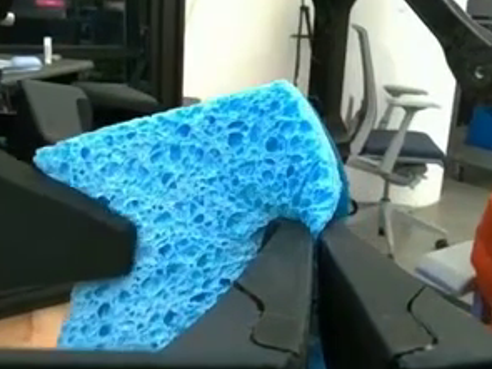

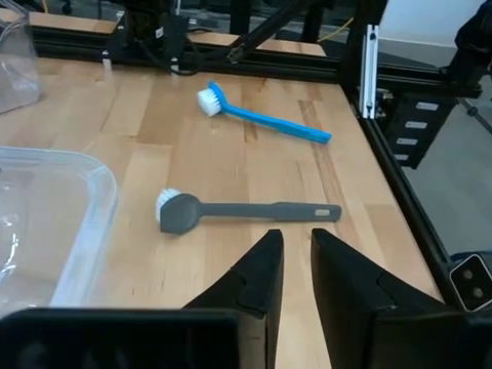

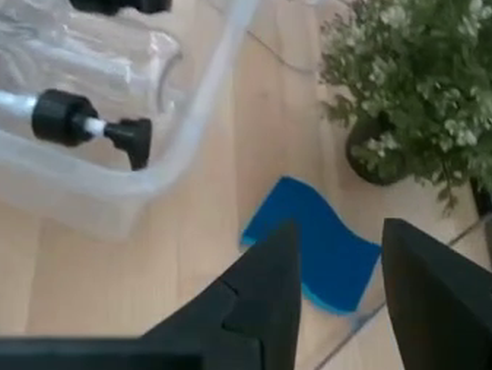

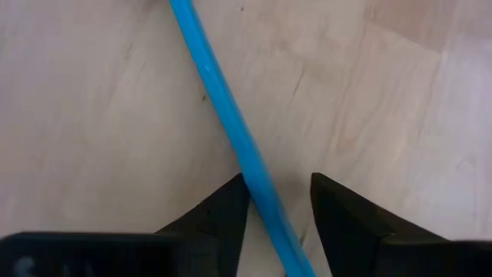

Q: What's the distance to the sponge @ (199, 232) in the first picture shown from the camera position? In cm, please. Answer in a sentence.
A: It's about 12.1 centimetres away.
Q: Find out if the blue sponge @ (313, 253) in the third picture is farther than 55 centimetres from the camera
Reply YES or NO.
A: NO
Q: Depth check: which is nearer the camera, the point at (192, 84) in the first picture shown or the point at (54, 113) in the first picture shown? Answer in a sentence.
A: It's the point at (54, 113) in the first picture shown.
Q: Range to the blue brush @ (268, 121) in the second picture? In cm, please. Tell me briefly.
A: About 48.9 centimetres from the camera.
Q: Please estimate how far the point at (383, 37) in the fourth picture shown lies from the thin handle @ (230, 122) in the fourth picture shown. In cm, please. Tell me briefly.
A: Estimated: 9.0 centimetres.
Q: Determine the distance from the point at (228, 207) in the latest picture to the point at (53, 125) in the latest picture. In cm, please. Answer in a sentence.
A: I'd say 7.9 centimetres.
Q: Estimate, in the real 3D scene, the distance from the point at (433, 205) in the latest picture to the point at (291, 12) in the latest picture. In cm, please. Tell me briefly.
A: About 11.5 centimetres, straight-line.
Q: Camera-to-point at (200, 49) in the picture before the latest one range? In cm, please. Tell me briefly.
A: Maybe 43.9 centimetres.
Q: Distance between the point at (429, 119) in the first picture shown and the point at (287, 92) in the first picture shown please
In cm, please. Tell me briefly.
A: About 260.9 centimetres, straight-line.
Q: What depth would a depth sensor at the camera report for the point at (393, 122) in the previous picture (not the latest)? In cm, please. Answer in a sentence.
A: It's 29.6 centimetres away.
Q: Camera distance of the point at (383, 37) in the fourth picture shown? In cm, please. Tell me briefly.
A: 12.3 centimetres or so.
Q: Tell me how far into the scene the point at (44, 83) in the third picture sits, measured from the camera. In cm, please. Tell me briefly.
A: Estimated at 29.3 centimetres.
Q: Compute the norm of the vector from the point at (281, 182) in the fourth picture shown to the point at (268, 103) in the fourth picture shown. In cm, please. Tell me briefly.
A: Around 3.5 centimetres.
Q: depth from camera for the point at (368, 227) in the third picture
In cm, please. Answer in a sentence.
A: I'd say 40.9 centimetres.
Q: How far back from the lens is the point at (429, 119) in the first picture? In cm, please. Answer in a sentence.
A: It's 255.5 centimetres away.
